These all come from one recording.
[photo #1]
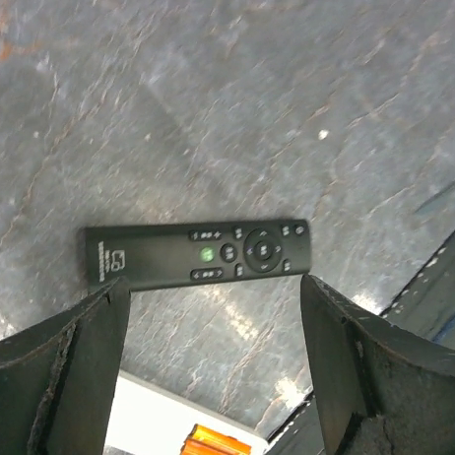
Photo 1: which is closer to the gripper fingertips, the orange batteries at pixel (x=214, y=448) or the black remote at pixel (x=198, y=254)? The black remote
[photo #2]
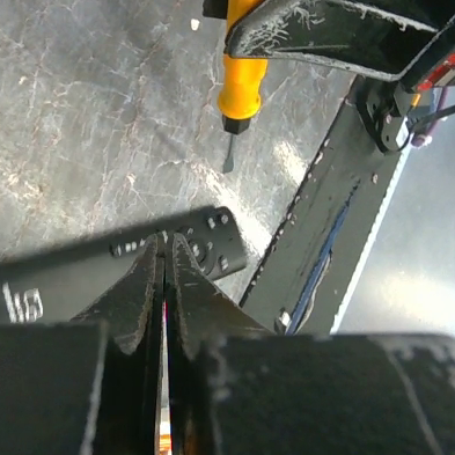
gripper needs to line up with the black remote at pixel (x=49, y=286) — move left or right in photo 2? Left
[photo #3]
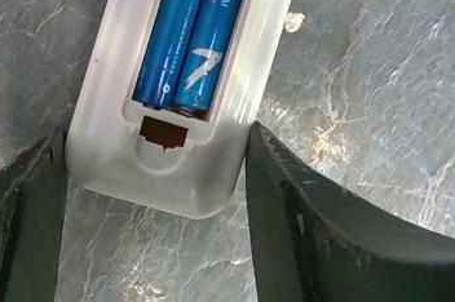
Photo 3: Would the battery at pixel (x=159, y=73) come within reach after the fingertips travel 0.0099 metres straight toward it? No
